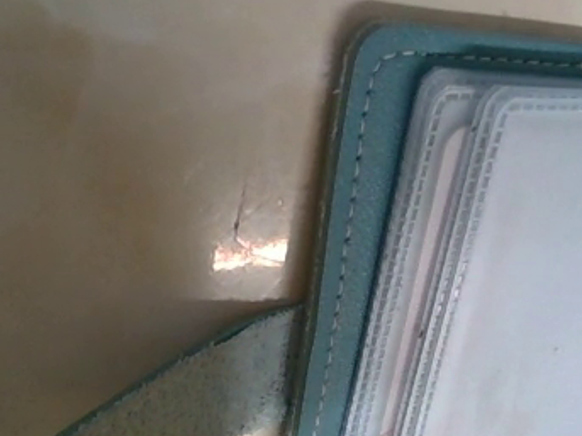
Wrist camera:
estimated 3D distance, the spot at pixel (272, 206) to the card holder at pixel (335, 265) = 1.3 centimetres
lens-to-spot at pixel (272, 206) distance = 9.2 centimetres
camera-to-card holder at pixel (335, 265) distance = 9.5 centimetres
